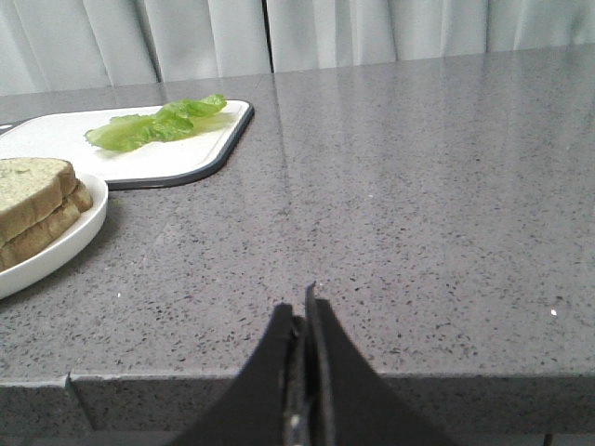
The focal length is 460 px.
### To keep the part of the plate at x=23, y=274 in the shot while discarding one half, right or left, which half goes?
Right.

### Counting items across the picture from one side, which side, right or left, should you count from for the lettuce at x=177, y=121 to be counted after the bread at x=48, y=178?
Left.

### From this camera angle, which side of the bread at x=48, y=178 should you avoid searching to find the lettuce at x=177, y=121: left or right?
Left.

